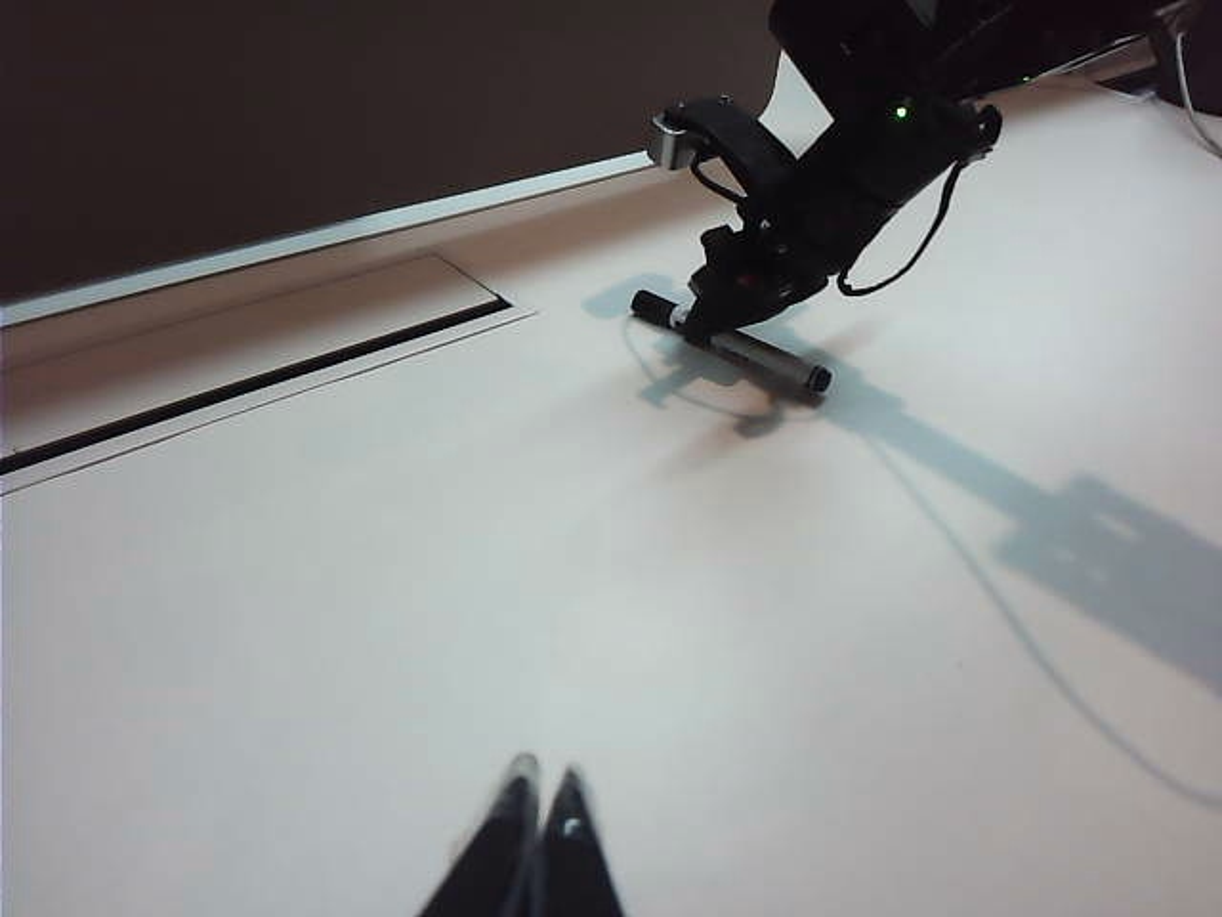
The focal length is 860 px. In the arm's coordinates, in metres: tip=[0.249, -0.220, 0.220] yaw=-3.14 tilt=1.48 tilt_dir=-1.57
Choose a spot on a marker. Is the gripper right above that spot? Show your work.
Marker: pixel (768, 362)
Going straight down, the gripper lands: below the image
Gap right in the image ≈ 0.094 m
Gap up in the image ≈ 0.407 m
Image right, in the arm's axes = (cos(yaw), sin(yaw)) = (cos(-3.14), sin(-3.14)) = (-1.000, -0.002)
Image up, in the arm's axes = (-sin(yaw), cos(yaw)) = (0.002, -1.000)
Move = gap right · image right + gap up · image up = 0.094 · (-1.000, -0.002) + 0.407 · (0.002, -1.000) = (-0.093, -0.407) m
Goal = tip + move = (0.249, -0.220) + (-0.093, -0.407) = (0.156, -0.627) m
Length of the move = √((-0.093)² + (-0.407)²) = 0.417 m
Lined up (within 0.02 m)? 0.417 ≥ 0.02, so no
